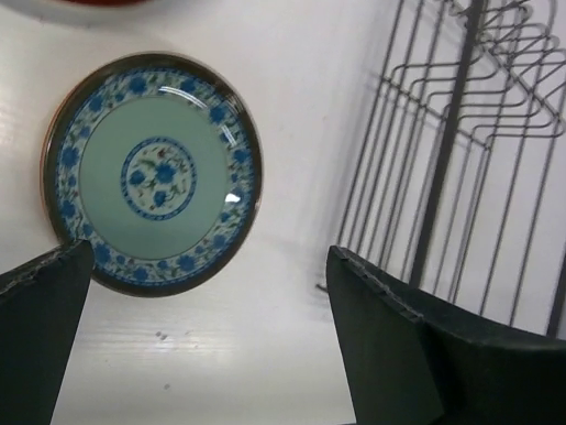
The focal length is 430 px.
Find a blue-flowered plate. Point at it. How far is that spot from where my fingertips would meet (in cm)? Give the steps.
Where the fingertips would meet: at (206, 253), depth ≈ 14.9 cm
Blue-flowered plate: at (152, 153), depth ≈ 27.5 cm
Forward = object depth - fingertip depth = 27.5 - 14.9 = 12.6 cm
Right of the fingertips ≈ -4.0 cm
Down from the fingertips ≈ -4.9 cm
Straight-line distance = √(forward² + right² + down²) = √(12.6² + (-4.0)² + (-4.9)²) = 14.1 cm
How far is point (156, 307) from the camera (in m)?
0.30
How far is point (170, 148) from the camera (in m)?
0.28
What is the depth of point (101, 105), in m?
0.25
